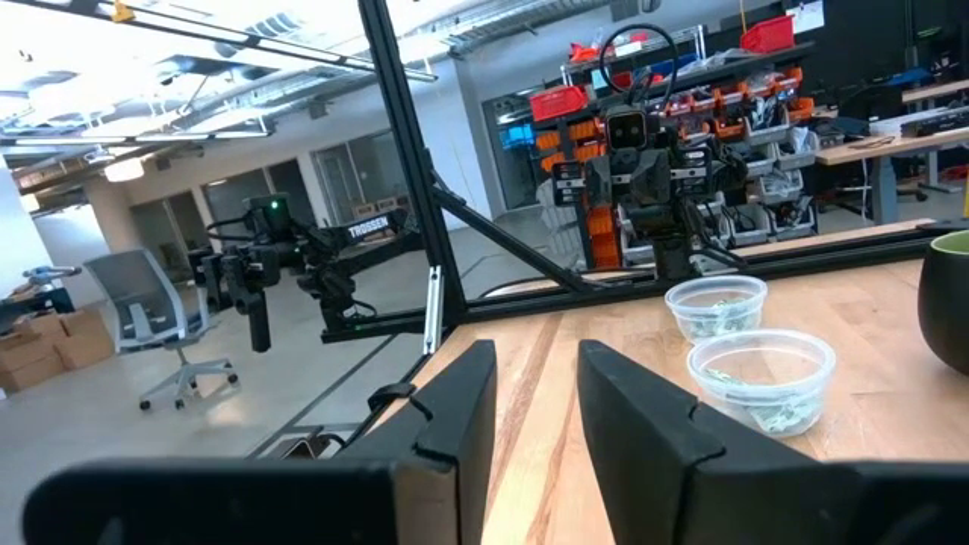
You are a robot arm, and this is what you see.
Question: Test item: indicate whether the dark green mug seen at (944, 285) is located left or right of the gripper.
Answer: Right.

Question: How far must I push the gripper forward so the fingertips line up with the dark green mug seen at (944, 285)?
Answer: 24.6 cm.

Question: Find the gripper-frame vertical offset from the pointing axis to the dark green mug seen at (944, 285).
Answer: Down 8.0 cm.

